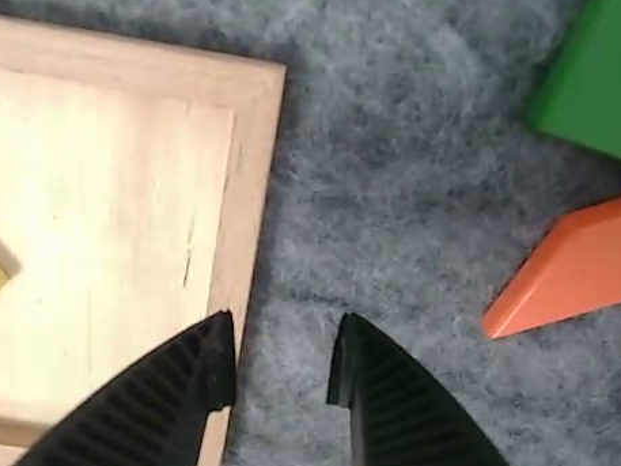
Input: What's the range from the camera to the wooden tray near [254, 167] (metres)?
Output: 0.139
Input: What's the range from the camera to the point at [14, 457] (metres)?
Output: 0.169
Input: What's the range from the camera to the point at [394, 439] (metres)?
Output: 0.097
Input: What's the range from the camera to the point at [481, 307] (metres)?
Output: 0.164
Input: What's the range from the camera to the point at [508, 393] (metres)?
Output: 0.174
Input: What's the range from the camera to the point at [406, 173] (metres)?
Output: 0.149
